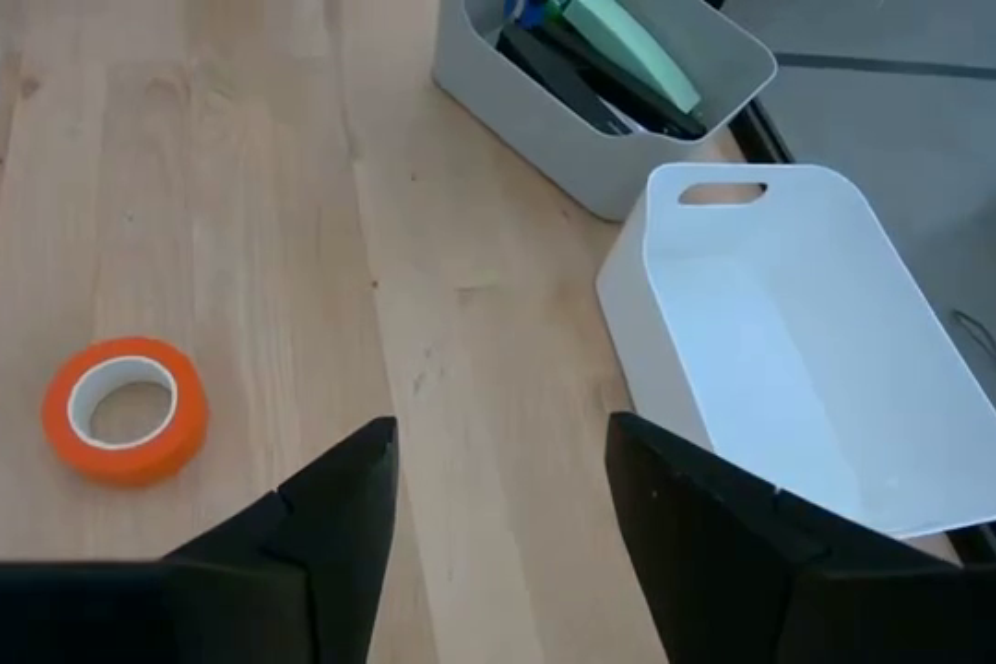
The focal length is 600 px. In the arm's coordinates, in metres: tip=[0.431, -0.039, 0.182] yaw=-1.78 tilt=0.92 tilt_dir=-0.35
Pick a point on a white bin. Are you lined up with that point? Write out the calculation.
White bin: at (810, 369)
Spot straight below the gripper: (389, 586)
Gap right in the image ~ 0.248 m
Gap up in the image ~ 0.128 m
Image right, in the arm's axes = (cos(yaw), sin(yaw)) = (cos(-1.78), sin(-1.78)) = (-0.208, -0.978)
Image up, in the arm's axes = (-sin(yaw), cos(yaw)) = (0.978, -0.208)
Move = gap right * image right + gap up * image up = 0.248 * (-0.208, -0.978) + 0.128 * (0.978, -0.208) = (0.074, -0.269) m
Goal = tip + move = (0.431, -0.039) + (0.074, -0.269) = (0.505, -0.308) m
Length of the move = sqrt(0.074**2 + (-0.269)**2) = 0.279 m
Lined up (within 0.02 m)? 0.279 >= 0.02, so no
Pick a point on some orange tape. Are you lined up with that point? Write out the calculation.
Orange tape: at (128, 406)
Spot straight below the gripper: (389, 586)
Gap right in the image ~ -0.126 m
Gap up in the image ~ 0.071 m
Image right, in the arm's axes = (cos(yaw), sin(yaw)) = (cos(-1.78), sin(-1.78)) = (-0.208, -0.978)
Image up, in the arm's axes = (-sin(yaw), cos(yaw)) = (0.978, -0.208)
Move = gap right * image right + gap up * image up = -0.126 * (-0.208, -0.978) + 0.071 * (0.978, -0.208) = (0.096, 0.108) m
Goal = tip + move = (0.431, -0.039) + (0.096, 0.108) = (0.527, 0.069) m
Length of the move = sqrt(0.096**2 + 0.108**2) = 0.144 m
Lined up (within 0.02 m)? 0.144 >= 0.02, so no
